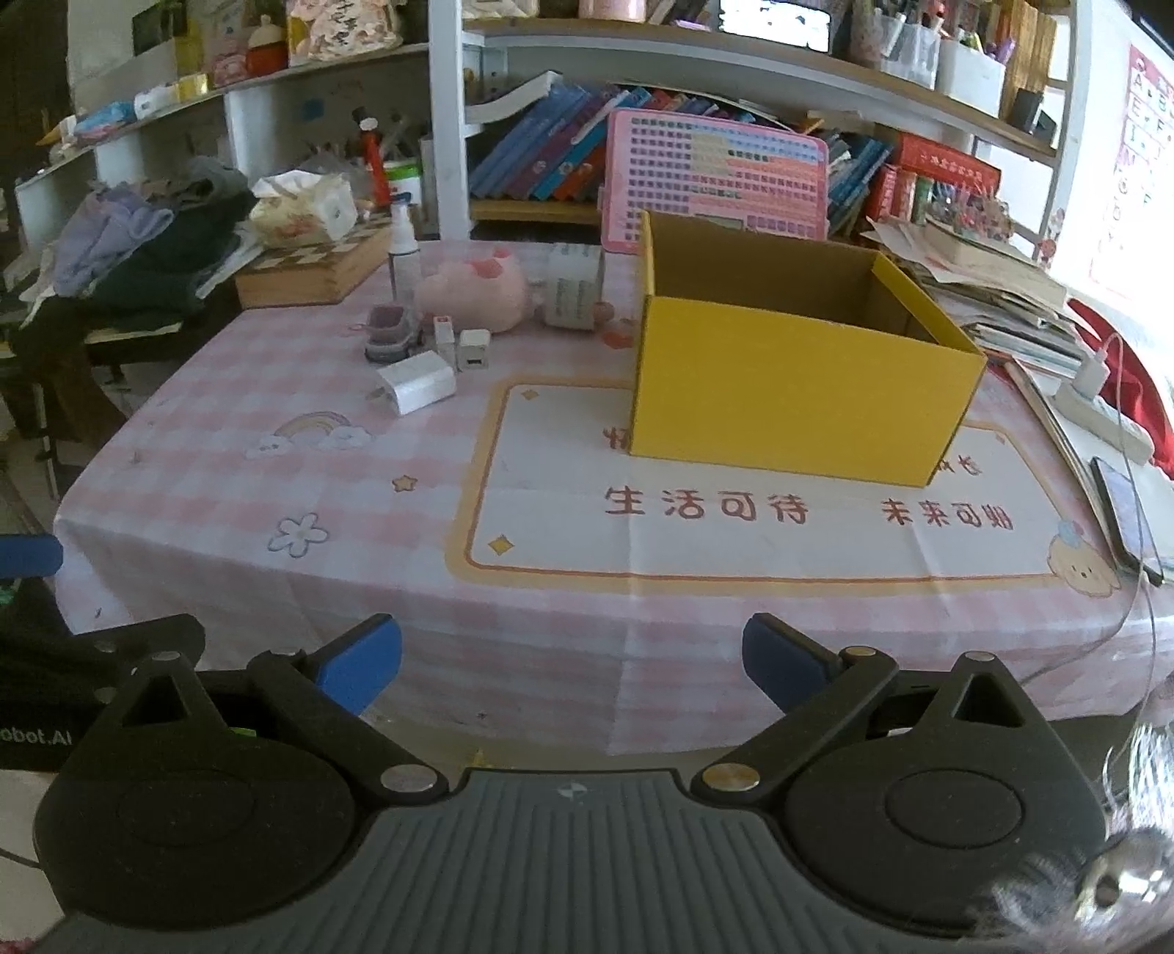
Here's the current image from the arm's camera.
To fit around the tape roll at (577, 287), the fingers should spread 5 centimetres.
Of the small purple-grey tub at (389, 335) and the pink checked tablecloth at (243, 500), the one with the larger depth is the small purple-grey tub.
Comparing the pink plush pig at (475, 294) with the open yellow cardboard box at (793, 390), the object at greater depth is the pink plush pig.
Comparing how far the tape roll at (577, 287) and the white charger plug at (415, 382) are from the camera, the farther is the tape roll.
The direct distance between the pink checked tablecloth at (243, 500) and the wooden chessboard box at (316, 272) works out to 33 centimetres.
